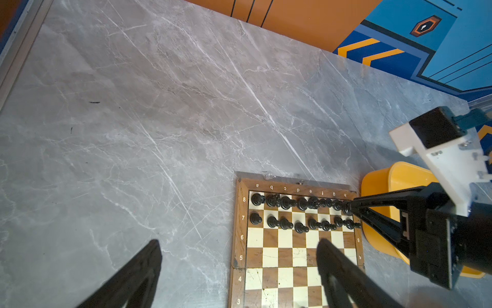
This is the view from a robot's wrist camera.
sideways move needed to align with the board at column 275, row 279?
right 5.5 cm
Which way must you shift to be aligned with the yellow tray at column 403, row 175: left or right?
right
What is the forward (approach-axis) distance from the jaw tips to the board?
8.8 cm
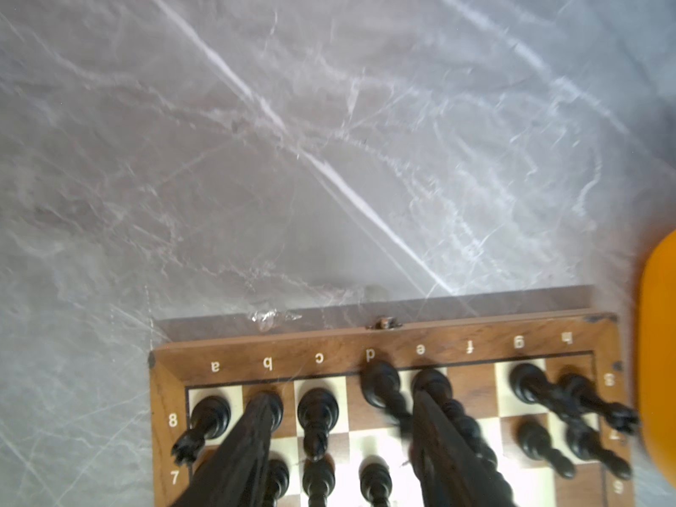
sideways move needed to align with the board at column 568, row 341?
right 11.8 cm
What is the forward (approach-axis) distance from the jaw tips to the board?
4.9 cm
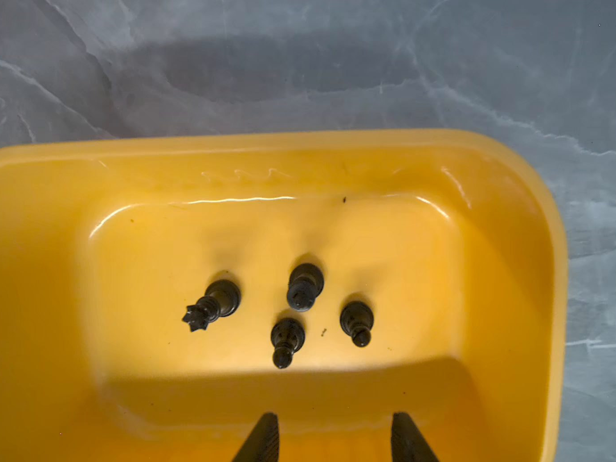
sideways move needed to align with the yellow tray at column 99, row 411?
left 13.6 cm
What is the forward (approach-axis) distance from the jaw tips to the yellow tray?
5.9 cm
